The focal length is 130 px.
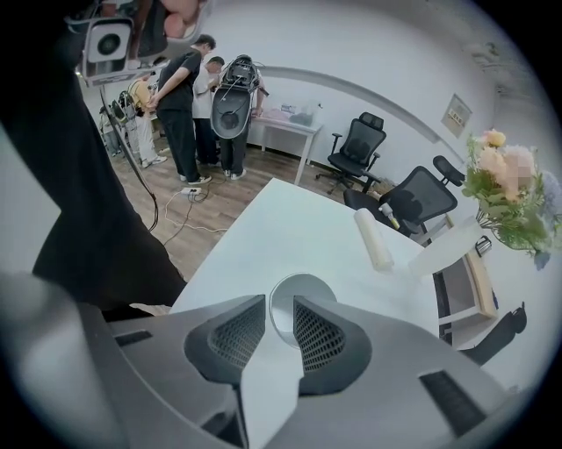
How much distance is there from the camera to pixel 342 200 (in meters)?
1.74

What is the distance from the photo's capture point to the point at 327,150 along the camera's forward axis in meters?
1.95

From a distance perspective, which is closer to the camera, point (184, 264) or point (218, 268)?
point (218, 268)

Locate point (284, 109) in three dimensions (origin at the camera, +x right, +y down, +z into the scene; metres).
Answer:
(0.051, -1.226, 1.067)

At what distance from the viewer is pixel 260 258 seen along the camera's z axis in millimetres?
238

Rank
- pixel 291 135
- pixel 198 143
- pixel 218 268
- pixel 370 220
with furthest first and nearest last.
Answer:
pixel 291 135 > pixel 198 143 > pixel 370 220 > pixel 218 268

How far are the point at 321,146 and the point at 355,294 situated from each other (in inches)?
93.24

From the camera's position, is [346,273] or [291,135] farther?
[291,135]

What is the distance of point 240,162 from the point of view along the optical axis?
1.45 meters

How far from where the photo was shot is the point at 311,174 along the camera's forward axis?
2.00 m

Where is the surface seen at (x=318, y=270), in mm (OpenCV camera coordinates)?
(74, 76, 240)

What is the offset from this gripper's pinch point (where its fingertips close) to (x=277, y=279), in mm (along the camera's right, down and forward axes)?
(4, 31, 114)

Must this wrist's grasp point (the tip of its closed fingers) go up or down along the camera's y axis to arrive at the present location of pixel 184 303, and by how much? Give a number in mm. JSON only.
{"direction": "down", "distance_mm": 63}

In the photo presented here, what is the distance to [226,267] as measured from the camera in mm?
218

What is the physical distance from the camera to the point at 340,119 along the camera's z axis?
5.062 feet

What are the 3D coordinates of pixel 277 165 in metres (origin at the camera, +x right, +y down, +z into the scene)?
(-0.018, -1.040, 1.993)

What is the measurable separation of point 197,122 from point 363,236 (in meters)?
2.07

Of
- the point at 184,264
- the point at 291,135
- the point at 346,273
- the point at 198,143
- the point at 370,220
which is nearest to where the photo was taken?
the point at 346,273

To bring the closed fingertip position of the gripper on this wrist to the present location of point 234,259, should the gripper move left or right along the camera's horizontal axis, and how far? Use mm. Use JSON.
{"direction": "left", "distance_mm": 72}

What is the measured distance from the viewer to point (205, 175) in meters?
1.59

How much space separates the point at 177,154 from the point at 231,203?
2.740 ft

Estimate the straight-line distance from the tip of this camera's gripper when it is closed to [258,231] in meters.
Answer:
0.18

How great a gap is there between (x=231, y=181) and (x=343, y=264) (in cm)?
167.0

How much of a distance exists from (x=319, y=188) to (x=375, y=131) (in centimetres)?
111.8

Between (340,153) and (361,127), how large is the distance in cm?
47.0

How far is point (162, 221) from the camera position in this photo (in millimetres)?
1103

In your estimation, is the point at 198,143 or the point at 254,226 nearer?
the point at 254,226
